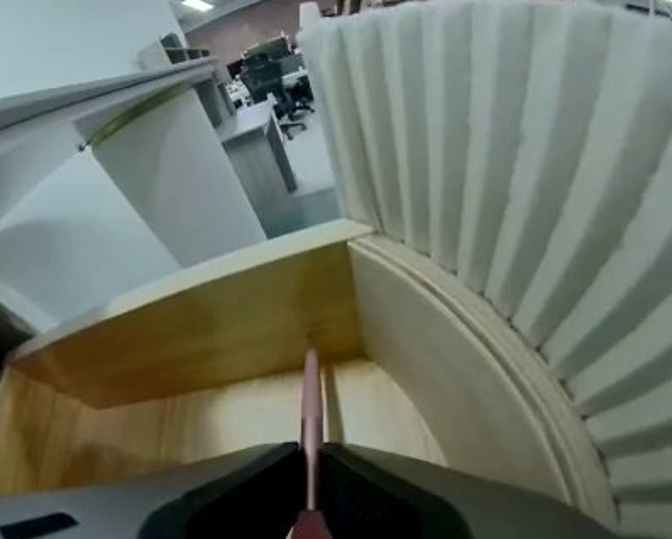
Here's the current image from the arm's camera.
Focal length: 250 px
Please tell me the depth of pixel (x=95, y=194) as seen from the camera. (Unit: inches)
It's roughly 25.3 inches from the lens.
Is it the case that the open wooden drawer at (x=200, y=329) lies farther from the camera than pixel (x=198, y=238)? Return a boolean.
False
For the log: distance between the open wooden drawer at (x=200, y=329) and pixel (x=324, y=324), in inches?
Around 2.4 inches.
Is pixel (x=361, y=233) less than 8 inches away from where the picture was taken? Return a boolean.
True
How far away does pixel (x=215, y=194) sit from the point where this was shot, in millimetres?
Close to 608 millimetres.
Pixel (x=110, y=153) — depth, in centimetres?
41.9 centimetres, roughly.
